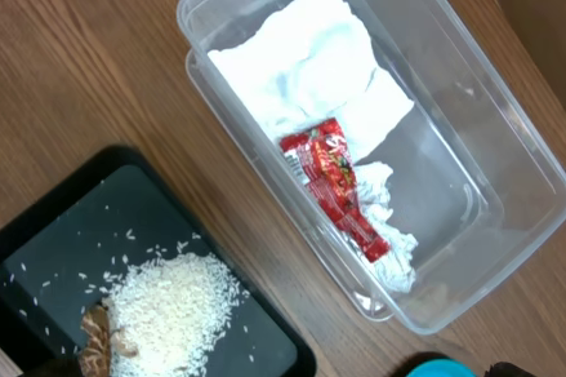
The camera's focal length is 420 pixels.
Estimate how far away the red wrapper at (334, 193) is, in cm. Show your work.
Actual size: about 11.2 cm
Edges: (307, 130), (356, 244)
Size in pixels = sqrt((356 - 307)^2 + (244 - 130)^2) = 124 px
Distance = focal length * actual size / size in pixels = 420 * 11.2 / 124 = 37.9 cm
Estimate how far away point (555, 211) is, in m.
0.348
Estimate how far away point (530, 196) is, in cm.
38.2
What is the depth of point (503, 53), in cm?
45.6
